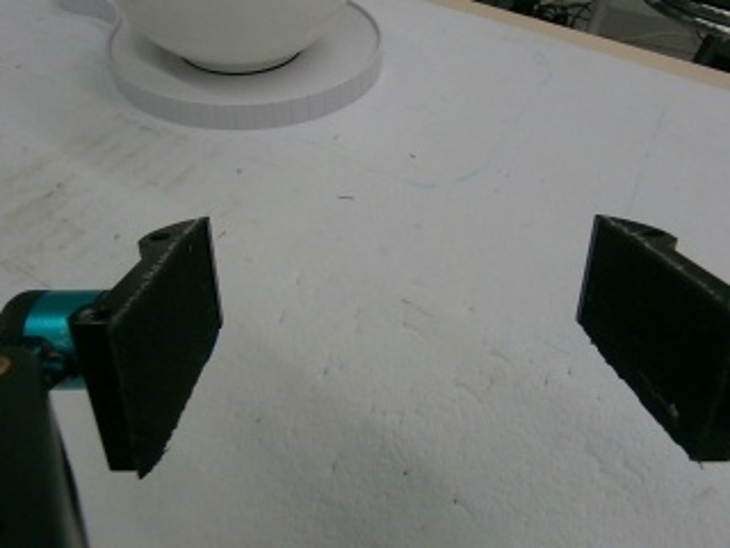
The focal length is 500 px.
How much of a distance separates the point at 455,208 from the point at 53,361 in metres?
0.183

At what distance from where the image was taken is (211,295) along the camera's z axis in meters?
0.109

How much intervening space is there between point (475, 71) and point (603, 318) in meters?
0.253

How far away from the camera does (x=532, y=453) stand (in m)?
0.157

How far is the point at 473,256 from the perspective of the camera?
211 millimetres

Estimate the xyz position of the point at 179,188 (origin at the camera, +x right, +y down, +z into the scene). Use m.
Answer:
(-0.087, -0.040, 0.230)

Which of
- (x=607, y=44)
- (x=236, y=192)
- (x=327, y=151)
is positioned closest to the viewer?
(x=236, y=192)

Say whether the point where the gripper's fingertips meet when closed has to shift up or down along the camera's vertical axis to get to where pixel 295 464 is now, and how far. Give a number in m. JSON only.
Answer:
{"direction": "down", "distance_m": 0.052}

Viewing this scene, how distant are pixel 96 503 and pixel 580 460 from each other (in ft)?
0.481

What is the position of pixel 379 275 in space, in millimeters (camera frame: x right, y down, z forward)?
(6, 0, 202)

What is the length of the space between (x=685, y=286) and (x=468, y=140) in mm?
198

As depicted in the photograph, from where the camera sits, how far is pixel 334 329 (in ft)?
0.604

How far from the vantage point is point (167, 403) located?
0.280ft

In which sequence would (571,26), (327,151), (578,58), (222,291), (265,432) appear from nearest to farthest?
(265,432), (222,291), (327,151), (578,58), (571,26)

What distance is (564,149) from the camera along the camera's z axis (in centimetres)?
26.4

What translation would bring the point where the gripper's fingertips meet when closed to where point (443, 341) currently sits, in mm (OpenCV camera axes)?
(21, 18, 70)

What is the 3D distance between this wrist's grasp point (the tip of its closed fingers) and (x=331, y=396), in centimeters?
6.7

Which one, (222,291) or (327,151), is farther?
(327,151)

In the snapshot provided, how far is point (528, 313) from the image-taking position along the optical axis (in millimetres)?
193

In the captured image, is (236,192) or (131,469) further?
(236,192)

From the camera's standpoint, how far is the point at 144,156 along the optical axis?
245 millimetres

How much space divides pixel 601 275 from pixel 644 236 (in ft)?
0.039

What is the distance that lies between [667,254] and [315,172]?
0.179 m

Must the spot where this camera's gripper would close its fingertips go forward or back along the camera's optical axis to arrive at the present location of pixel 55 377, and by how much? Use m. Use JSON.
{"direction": "back", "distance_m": 0.037}

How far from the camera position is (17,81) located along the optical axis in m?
0.285

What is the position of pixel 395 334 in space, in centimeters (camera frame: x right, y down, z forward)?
(1.1, 2.2, 18.4)

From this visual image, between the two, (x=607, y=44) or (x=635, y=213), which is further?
(x=607, y=44)
